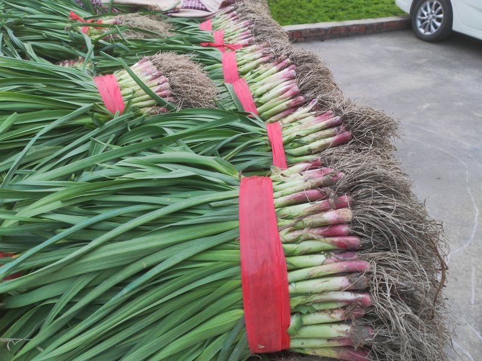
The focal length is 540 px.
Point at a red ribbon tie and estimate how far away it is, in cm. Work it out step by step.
Location: (262, 268)
Endpoints: (255, 175), (270, 351)
Size in the image = sqrt((270 - 255)**2 + (351 - 175)**2) = 177 px
Actual size ~ 19.0 cm
Distance = focal length * actual size / size in the image = 540 * 19.0 / 177 = 58.0 cm
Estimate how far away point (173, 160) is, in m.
0.657
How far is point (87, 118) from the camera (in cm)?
75.8
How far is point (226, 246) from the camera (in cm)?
59.9
